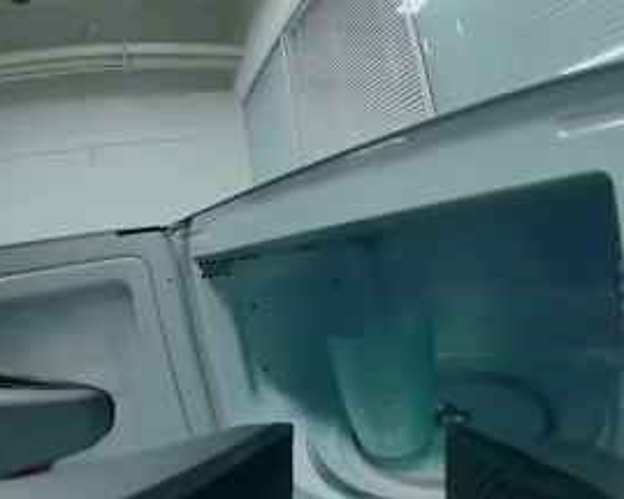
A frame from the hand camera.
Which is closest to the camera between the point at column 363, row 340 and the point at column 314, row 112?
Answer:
The point at column 363, row 340.
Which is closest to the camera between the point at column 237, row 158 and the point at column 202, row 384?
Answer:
The point at column 202, row 384.
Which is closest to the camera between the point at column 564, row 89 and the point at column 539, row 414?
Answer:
The point at column 564, row 89.
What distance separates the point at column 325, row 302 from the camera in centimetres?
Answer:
~40.5 cm.
